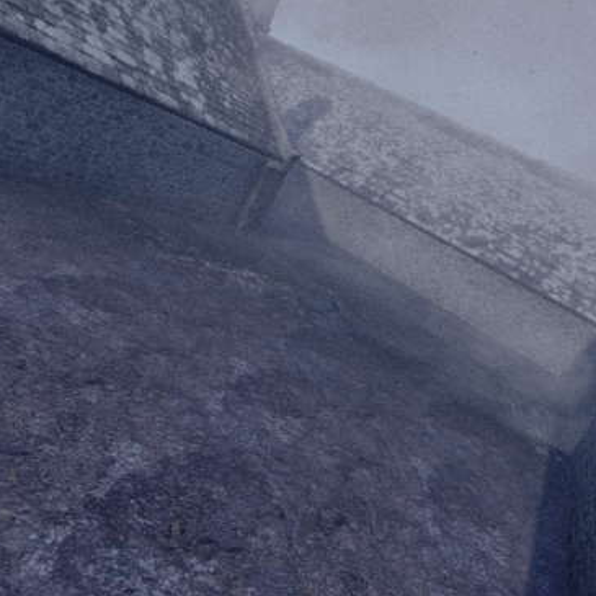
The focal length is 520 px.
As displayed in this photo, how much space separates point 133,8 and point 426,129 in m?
20.8

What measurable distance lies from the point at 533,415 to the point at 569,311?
1005cm

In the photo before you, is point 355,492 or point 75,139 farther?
point 75,139

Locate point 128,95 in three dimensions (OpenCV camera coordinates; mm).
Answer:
(-4056, -4889, 13382)

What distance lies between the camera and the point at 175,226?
15.3 metres

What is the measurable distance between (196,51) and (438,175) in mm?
16027

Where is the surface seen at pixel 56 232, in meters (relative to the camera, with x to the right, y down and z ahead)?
(-4.54, -1.21, 10.45)

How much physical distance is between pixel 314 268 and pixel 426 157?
45.8 ft

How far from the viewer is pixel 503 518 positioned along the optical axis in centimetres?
775

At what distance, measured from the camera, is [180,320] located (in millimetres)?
9212

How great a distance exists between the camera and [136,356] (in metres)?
7.39

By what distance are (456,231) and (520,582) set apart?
68.5 feet

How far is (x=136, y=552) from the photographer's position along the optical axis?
4359mm

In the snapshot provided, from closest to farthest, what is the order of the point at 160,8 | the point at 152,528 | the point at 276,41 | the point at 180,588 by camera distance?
the point at 180,588
the point at 152,528
the point at 160,8
the point at 276,41

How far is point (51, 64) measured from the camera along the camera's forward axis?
11602 mm

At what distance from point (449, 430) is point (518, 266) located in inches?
631

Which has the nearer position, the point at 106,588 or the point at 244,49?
the point at 106,588

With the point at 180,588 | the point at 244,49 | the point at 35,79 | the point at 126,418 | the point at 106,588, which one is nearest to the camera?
the point at 106,588

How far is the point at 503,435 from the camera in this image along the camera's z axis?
452 inches

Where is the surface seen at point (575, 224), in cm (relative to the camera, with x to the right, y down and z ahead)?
(1422, -372, 2578)

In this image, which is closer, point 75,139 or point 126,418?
point 126,418

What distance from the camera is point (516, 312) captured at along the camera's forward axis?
2352cm

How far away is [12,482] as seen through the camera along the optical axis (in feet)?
14.8
